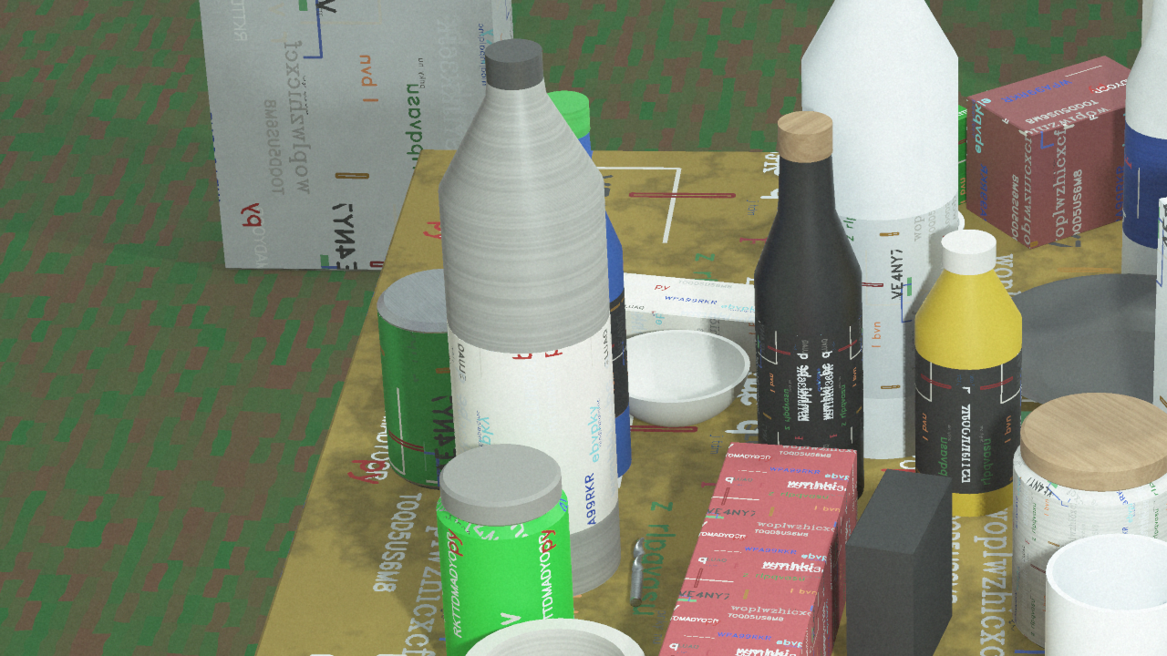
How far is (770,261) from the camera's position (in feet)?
7.032

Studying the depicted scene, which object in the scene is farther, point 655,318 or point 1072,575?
point 655,318

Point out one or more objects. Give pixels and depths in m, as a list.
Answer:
- bowl (683,376): 2.333 m

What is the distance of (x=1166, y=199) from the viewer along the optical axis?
2.084m

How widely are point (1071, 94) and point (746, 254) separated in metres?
0.232

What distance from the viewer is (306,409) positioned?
3726 mm

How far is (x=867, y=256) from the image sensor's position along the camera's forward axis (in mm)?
2190

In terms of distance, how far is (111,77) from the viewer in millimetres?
4426

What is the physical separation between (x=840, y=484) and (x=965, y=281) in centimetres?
13.9

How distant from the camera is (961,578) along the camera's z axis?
213.4cm

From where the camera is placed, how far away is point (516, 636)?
2014 millimetres

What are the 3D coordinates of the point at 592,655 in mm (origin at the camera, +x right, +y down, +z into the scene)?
(4, 170, 2019)

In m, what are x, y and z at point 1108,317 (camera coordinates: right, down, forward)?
(0.320, -0.006, 2.374)

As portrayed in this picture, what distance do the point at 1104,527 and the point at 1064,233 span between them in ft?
1.654

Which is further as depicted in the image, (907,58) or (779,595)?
(907,58)

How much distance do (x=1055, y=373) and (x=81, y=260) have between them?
6.180ft

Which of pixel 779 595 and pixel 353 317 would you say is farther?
pixel 353 317

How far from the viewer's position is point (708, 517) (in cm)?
206.8
